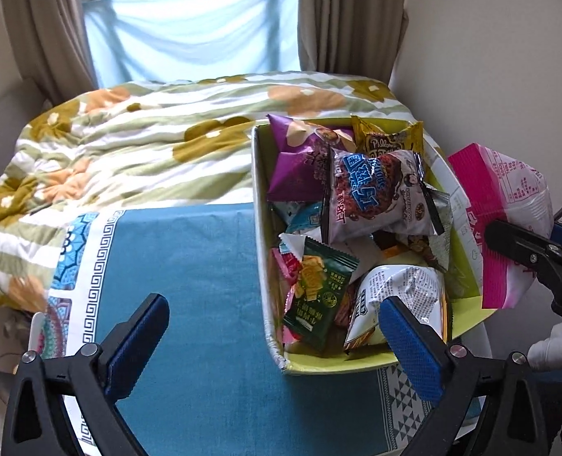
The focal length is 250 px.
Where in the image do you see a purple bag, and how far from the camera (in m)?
(295, 159), 0.280 m

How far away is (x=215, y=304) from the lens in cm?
31.0

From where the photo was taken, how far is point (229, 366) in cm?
26.4

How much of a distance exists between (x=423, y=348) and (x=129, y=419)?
0.341 meters

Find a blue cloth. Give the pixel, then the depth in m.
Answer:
[193,302], 0.311 m

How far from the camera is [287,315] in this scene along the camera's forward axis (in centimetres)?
22.7

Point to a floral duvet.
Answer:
(131, 147)

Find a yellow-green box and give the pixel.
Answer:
(337,366)

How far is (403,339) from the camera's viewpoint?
3.53 inches

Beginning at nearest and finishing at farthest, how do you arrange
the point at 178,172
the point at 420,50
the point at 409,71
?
the point at 178,172, the point at 420,50, the point at 409,71

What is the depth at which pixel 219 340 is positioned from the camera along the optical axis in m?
0.283

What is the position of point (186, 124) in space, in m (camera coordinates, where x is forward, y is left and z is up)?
(0.813, 0.342, 0.375)

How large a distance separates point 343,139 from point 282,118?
82mm

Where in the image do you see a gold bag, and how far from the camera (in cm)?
(386, 139), 31.0 cm

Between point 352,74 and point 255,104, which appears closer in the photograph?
point 255,104

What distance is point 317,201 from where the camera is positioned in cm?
29.9

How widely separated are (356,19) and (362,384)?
143.3 cm

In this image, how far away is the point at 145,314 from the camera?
0.296 ft

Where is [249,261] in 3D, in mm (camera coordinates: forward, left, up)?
(349, 44, -46)

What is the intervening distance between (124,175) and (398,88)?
4.402 feet

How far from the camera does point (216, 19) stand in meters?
0.929

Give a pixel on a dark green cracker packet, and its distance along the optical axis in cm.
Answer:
[318, 294], 20.4 cm

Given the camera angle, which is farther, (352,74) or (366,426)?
(352,74)
